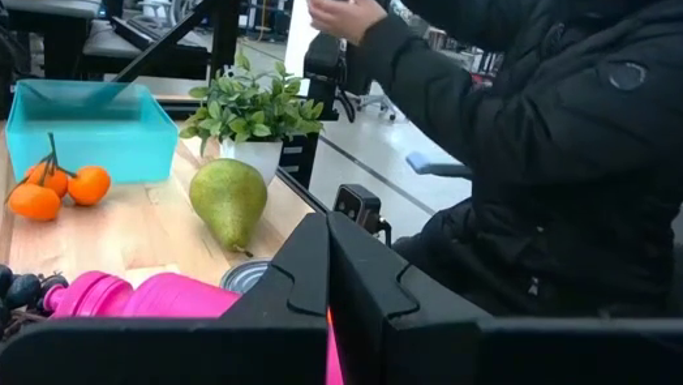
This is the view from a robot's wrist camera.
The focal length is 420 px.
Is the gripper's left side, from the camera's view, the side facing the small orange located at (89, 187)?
yes
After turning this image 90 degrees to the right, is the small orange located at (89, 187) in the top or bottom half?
top
